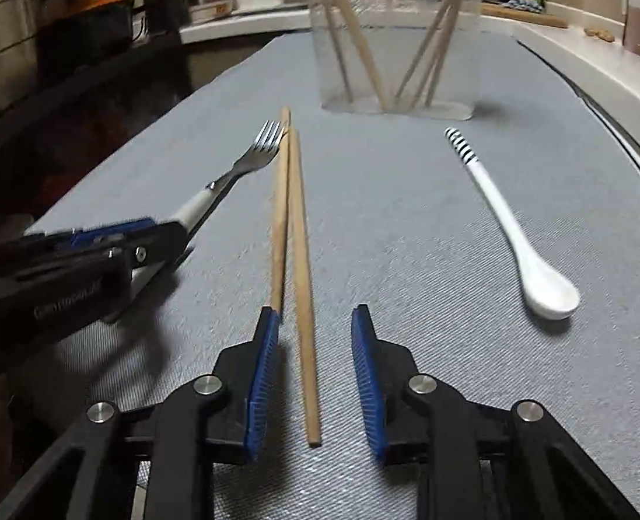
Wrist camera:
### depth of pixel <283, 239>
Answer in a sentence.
Relative to the camera, pixel <283, 239> sits at a depth of 182 mm.

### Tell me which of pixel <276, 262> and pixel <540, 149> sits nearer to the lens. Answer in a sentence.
Between pixel <276, 262> and pixel <540, 149>, the one more in the foreground is pixel <276, 262>.

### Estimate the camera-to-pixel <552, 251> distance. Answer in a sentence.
From the lens, pixel <552, 251> is about 156 mm away.

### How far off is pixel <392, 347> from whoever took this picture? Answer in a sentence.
The camera is separated from pixel <392, 347> by 100 mm.

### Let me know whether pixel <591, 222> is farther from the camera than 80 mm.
Yes.

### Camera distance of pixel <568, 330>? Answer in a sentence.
Along the camera's viewing axis, pixel <568, 330> is 123 mm out.

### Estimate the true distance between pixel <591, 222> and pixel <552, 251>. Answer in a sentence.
Pixel <591, 222> and pixel <552, 251> sit about 47 mm from each other.

